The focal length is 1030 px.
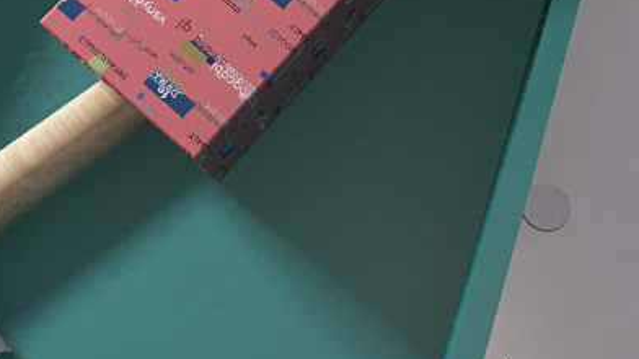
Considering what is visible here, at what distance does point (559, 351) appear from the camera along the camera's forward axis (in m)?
0.396

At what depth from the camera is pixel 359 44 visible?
445 mm

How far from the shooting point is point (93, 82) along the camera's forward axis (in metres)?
0.439

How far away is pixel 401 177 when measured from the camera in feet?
1.381

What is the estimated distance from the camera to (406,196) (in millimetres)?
418
